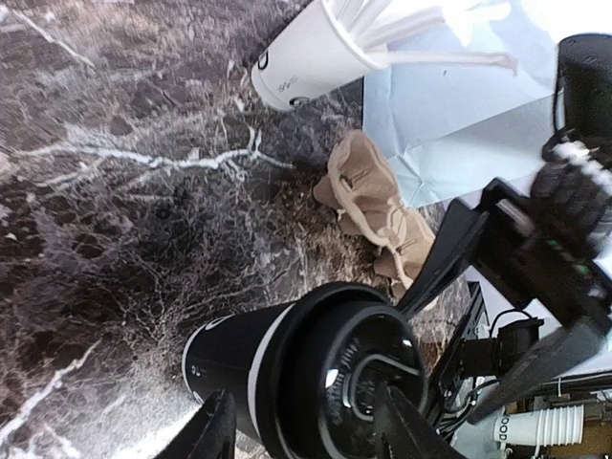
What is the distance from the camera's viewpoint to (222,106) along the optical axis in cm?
26.0

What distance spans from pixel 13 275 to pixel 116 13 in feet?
0.706

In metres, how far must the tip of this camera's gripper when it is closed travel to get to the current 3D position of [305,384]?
0.009

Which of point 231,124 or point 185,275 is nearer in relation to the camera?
point 185,275

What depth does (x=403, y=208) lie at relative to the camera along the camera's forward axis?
34.7 cm

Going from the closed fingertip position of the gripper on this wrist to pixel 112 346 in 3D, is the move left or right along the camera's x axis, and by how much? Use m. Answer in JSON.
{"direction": "left", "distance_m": 0.109}

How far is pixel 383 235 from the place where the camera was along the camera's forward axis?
318mm

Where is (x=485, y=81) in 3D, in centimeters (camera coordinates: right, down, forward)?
(19.4, -15.5, 27.8)

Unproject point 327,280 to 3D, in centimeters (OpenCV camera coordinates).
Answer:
(2.7, 4.5, 29.8)

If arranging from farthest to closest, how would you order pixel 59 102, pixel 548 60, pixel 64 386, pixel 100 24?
pixel 548 60
pixel 100 24
pixel 59 102
pixel 64 386

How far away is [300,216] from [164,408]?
19.3 centimetres

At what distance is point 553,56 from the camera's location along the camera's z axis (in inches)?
9.00

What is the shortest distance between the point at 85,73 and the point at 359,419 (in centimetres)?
26.0

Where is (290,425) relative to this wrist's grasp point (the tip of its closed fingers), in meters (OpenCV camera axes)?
(-0.005, 0.014, 0.008)

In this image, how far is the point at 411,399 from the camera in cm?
12.6

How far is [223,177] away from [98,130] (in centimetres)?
10.0

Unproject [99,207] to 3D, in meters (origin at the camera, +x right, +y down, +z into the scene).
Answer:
(-0.120, -0.015, 0.175)

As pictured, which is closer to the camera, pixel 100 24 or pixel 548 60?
pixel 100 24

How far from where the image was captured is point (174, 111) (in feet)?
0.741

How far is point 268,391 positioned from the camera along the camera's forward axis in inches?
4.01

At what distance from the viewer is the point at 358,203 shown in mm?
356

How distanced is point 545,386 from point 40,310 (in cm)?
86.2

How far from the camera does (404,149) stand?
34.2 cm

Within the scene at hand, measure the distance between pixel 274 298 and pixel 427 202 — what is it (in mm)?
268

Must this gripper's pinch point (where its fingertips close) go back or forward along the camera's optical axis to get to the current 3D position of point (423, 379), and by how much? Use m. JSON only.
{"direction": "forward", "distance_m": 0.039}

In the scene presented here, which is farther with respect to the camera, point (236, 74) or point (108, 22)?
point (236, 74)

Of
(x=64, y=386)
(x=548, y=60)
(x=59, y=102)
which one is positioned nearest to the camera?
(x=64, y=386)
